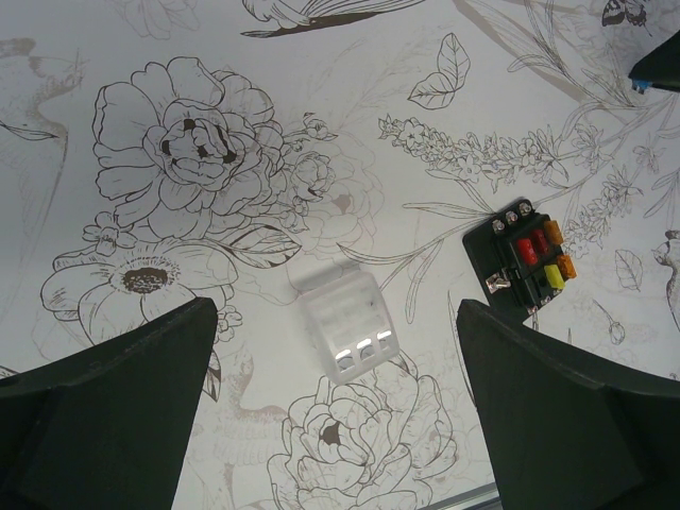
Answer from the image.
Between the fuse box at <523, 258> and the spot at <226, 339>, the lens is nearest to the spot at <226, 339>.
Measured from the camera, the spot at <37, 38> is 0.212m away.
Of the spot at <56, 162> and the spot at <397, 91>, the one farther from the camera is the spot at <397, 91>.
